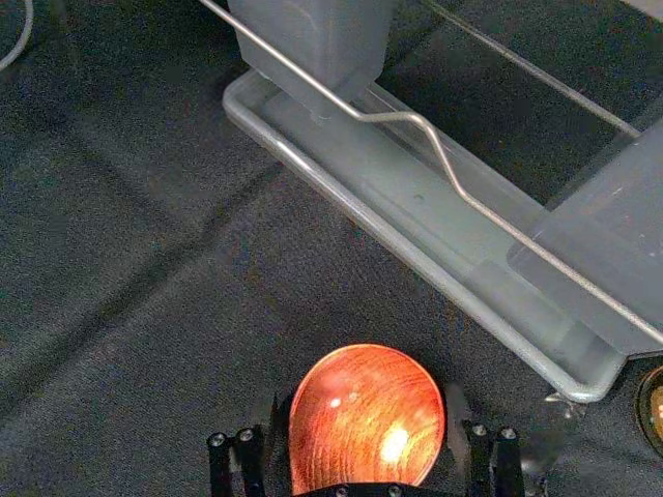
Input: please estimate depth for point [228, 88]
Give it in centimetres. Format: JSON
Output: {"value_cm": 21.8}
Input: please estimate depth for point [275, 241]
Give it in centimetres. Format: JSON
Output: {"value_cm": 21.1}
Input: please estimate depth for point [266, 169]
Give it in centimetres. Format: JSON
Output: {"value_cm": 22.4}
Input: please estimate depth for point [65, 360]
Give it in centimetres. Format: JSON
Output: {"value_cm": 19.2}
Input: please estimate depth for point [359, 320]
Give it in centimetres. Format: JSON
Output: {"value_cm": 19.8}
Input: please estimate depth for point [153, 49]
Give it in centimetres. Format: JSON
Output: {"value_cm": 25.0}
